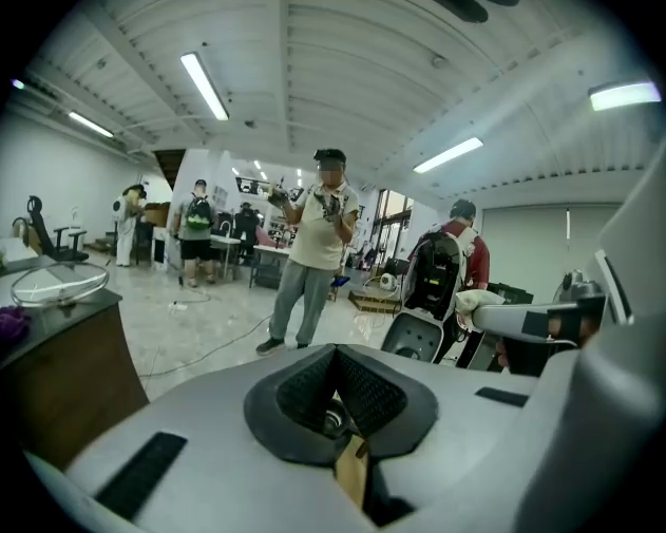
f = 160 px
Question: Tell me how far into the scene the person at pixel column 318, row 241 sits, measured from the camera. I need it in m.
Answer: 1.12 meters.

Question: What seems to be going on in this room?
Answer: Several people are standing and working at different spots in a workshop-like room, some wearing backpacks.

Question: Out of pixel column 347, row 211 and pixel column 212, row 139, which is closer in?
Answer: Pixel column 347, row 211.

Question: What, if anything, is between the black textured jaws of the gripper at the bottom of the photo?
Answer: Nothing clearly held

Question: Give me the direct distance from pixel column 347, row 211 to pixel column 212, row 139. I need it in m.
Answer: 3.58 meters.

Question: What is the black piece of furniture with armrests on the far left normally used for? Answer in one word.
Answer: Sitting

Question: Report the point-to-point distance between pixel column 432, row 150 and the person at pixel column 318, row 241. I need it in m.
Answer: 2.38 meters.

